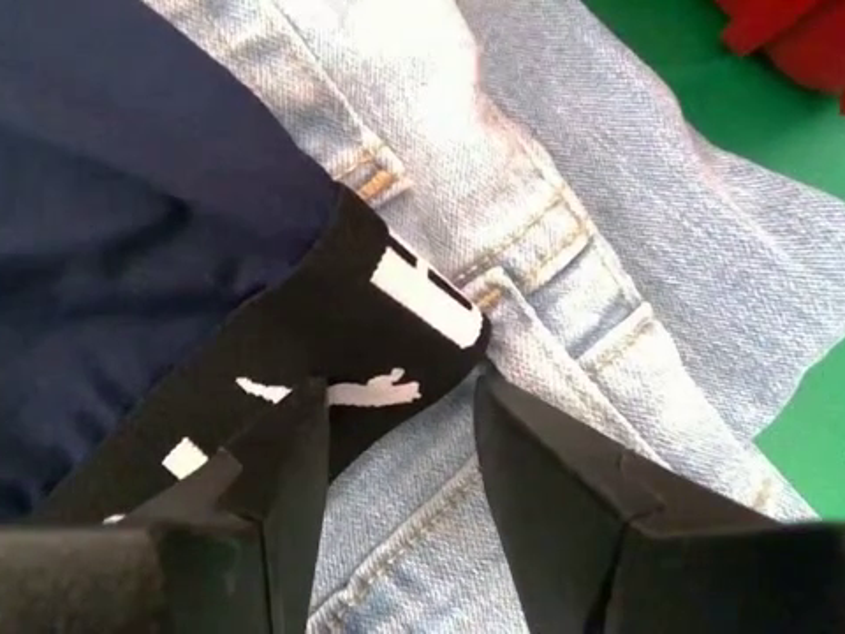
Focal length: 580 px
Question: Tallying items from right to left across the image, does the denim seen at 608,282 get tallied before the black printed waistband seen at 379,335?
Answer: yes

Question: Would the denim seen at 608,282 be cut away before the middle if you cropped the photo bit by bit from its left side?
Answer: no

